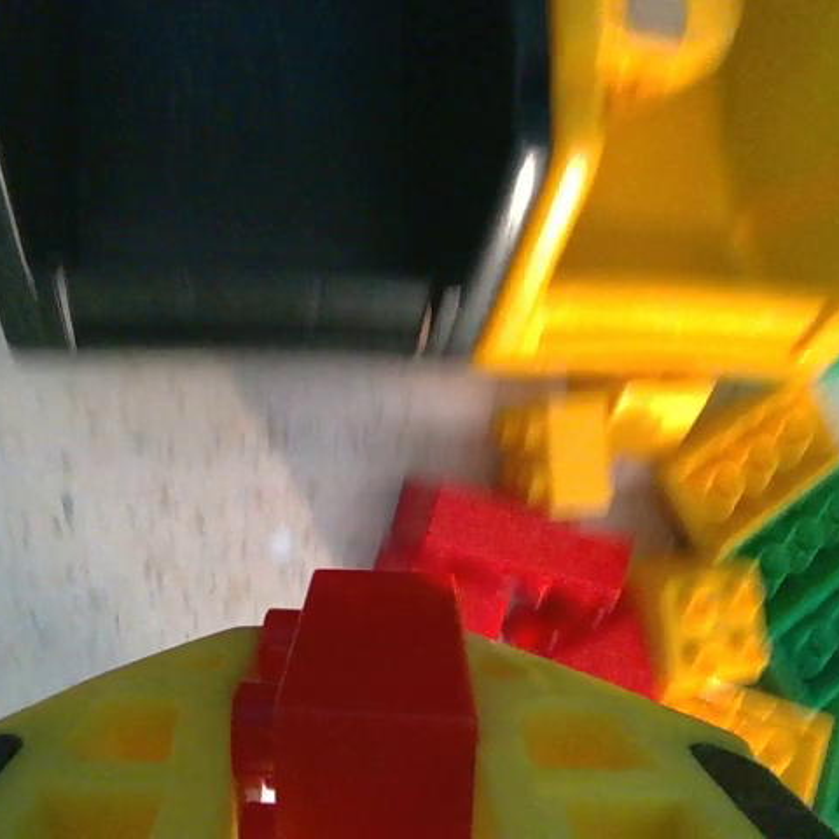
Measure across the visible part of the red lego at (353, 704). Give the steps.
True span ≈ 2.4 cm
Edges: (235, 704), (472, 704)
Apparent span = 472 − 235 = 237 px
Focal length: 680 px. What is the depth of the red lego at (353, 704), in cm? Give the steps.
Distance = focal length × true span / apparent span = 680 × 2.4 / 237 = 6.9 cm
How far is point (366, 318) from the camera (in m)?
0.177
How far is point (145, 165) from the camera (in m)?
0.199
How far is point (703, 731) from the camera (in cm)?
6.4
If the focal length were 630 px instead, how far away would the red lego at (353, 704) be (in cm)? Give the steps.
Distance = focal length × true span / apparent span = 630 × 2.4 / 237 = 6.4 cm
